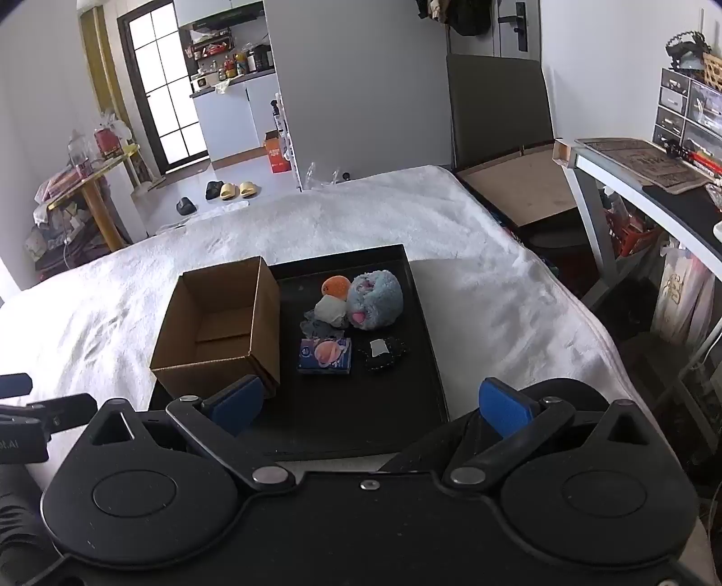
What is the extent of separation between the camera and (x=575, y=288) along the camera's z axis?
702 mm

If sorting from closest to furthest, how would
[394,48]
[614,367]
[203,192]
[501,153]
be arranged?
[614,367] < [501,153] < [394,48] < [203,192]

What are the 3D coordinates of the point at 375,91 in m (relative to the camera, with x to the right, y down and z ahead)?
(0.026, -1.018, 1.441)

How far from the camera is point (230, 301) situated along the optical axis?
495 millimetres

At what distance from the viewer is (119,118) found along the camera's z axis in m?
2.140

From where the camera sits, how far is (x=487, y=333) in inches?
16.94

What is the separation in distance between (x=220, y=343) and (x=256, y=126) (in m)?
2.462

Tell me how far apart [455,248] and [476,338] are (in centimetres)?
20.6

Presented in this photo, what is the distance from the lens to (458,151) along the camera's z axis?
0.849 meters

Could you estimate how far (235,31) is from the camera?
2026 mm

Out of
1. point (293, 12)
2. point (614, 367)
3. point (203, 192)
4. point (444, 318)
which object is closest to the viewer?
point (614, 367)

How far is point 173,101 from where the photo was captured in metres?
2.326

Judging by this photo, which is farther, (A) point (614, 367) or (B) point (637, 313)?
(B) point (637, 313)

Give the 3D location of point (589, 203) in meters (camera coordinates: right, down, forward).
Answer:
(0.371, -0.158, 0.465)

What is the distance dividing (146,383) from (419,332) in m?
0.428

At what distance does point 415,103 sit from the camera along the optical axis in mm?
1521

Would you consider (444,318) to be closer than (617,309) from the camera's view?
Yes

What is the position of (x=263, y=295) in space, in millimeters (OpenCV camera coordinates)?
(-140, -2, 427)

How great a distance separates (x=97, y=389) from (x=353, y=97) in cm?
157.9

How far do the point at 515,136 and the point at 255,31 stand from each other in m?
2.584

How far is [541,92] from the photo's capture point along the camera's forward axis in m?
0.820

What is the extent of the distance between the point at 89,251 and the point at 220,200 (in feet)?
3.134

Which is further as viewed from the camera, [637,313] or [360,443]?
[637,313]
